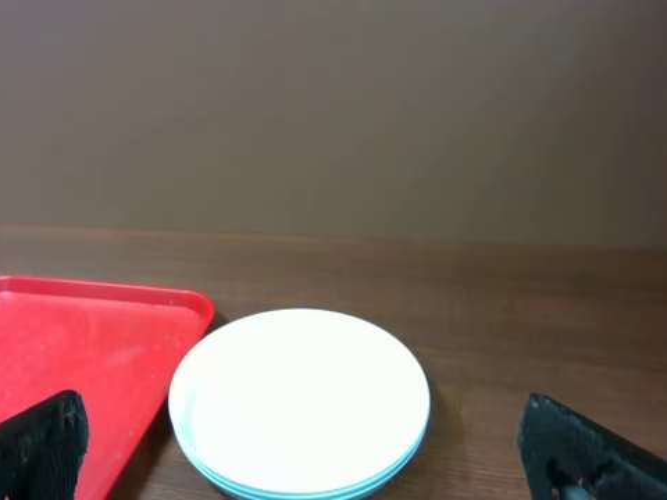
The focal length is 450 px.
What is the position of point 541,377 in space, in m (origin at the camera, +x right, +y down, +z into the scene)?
(0.169, 0.104, 0.380)

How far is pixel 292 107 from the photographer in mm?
560

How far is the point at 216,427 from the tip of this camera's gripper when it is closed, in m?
0.243

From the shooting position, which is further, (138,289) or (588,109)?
(588,109)

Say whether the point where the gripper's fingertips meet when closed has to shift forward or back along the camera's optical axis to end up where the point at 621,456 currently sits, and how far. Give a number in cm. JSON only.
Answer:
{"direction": "back", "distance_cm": 2.5}

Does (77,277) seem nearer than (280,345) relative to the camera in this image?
No

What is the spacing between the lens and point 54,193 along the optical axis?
2.090 ft

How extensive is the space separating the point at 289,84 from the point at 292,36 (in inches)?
2.09

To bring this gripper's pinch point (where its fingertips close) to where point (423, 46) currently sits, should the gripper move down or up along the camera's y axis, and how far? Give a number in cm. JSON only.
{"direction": "up", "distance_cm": 26.7}

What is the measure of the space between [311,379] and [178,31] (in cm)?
44.0

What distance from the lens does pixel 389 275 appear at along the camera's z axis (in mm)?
532

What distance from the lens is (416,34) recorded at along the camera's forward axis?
0.515 meters

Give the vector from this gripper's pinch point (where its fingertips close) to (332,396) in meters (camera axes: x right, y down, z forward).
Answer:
(0.006, 0.077, 0.249)

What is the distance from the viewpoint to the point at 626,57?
510 mm

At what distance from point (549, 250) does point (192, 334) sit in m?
0.454

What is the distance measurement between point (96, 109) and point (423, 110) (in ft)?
1.395

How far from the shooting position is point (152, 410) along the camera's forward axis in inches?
12.30

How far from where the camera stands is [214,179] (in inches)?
23.97

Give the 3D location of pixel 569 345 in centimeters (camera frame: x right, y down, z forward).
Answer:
(21.1, 8.6, 42.0)

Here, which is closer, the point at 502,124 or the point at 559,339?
the point at 559,339

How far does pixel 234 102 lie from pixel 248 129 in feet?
0.125

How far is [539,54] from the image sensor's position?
51.5 cm

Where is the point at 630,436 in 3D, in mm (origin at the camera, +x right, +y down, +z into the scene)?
(206, 130, 327)

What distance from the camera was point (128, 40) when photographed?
538 mm

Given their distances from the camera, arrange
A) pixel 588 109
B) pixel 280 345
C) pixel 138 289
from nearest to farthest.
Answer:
pixel 280 345 → pixel 138 289 → pixel 588 109

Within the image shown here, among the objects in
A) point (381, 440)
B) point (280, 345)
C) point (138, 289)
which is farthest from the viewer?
point (138, 289)

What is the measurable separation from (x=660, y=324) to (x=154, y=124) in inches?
24.19
